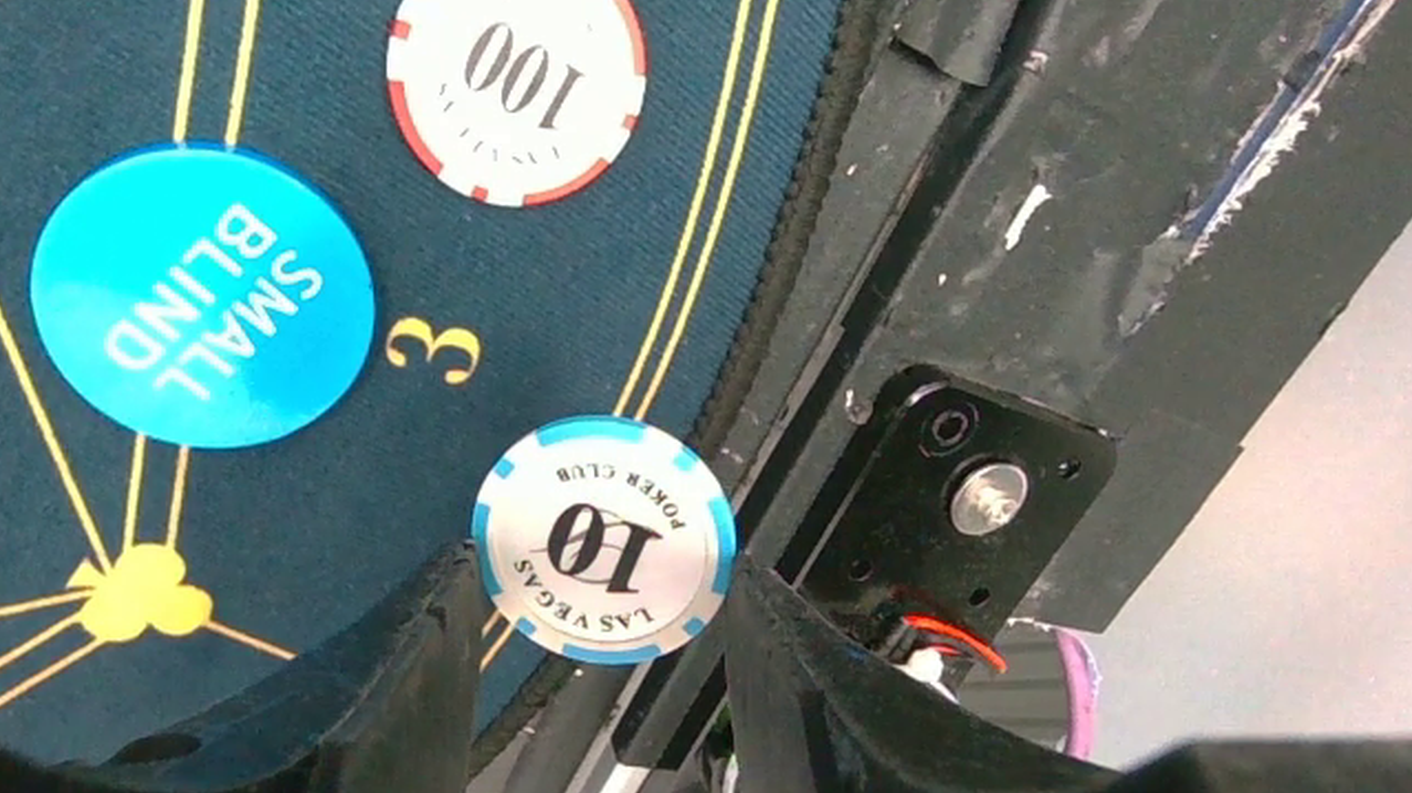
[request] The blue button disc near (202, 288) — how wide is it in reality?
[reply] It's about 5.0 centimeters across.
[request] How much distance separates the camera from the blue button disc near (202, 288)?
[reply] That's 14.8 centimeters.
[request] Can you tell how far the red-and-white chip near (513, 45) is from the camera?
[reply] 14.5 centimeters from the camera.
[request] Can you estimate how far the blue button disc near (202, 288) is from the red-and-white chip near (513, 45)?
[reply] Roughly 6.1 centimeters.
